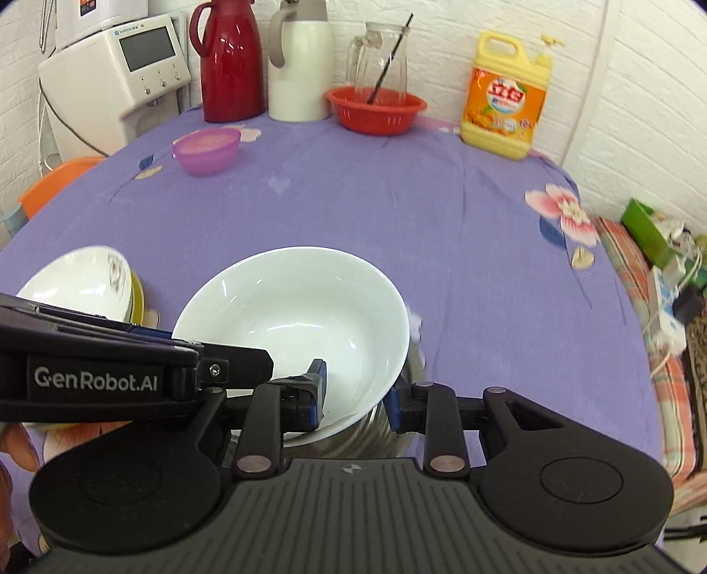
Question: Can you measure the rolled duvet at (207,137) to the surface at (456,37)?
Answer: I can't spot any rolled duvet.

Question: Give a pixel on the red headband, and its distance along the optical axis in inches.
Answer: I can't tell, because I don't see any red headband.

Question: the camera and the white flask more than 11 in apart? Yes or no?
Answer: yes

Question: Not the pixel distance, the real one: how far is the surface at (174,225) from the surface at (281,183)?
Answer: Best guess: 5.6 in.

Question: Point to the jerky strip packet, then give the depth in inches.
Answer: No jerky strip packet in view, so I can't say.

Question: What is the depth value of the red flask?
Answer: It's roughly 19.5 in from the lens.

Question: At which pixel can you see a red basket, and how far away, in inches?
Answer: (376,111), 18.6 in

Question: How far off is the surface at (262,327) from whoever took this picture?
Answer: Looks like 6.4 in.

